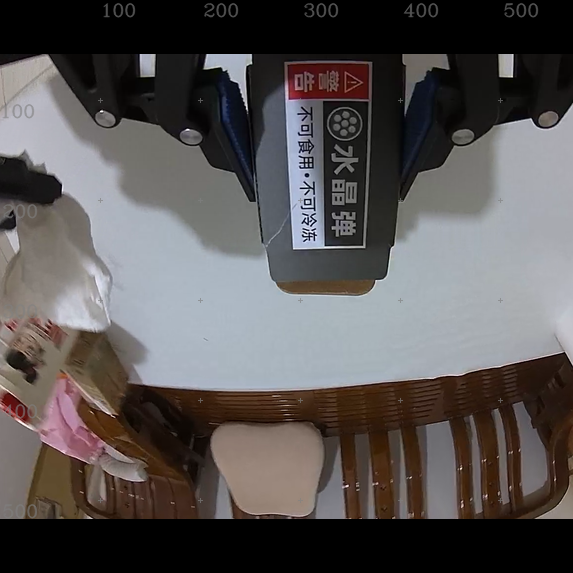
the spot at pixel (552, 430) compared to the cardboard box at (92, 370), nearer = The cardboard box at (92, 370).
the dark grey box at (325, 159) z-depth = 9.2cm.
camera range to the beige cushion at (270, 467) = 93.4cm.
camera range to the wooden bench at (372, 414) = 97.7cm.
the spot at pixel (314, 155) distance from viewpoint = 9.2cm.
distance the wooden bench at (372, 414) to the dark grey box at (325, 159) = 105.6cm.
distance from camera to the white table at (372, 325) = 34.9cm.
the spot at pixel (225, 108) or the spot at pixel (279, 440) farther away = The spot at pixel (279, 440).
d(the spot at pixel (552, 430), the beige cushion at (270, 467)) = 115.8cm.
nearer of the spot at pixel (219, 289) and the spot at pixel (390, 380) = The spot at pixel (219, 289).
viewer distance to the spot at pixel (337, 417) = 100.0cm.
